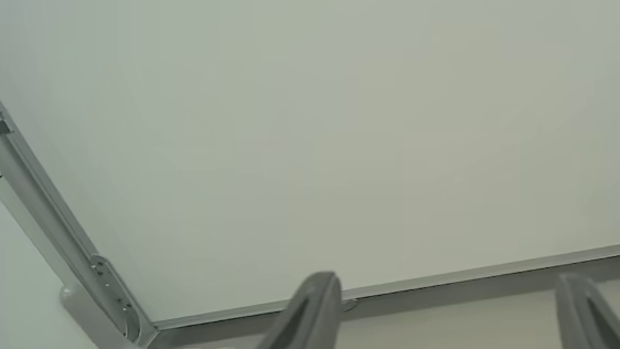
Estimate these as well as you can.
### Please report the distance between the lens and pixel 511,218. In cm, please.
77.7 cm

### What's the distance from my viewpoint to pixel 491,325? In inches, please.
31.7 in

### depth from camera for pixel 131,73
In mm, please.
854 mm

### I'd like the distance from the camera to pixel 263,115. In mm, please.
824 mm

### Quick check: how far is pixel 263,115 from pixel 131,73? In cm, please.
19.2 cm

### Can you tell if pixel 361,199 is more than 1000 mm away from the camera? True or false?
false

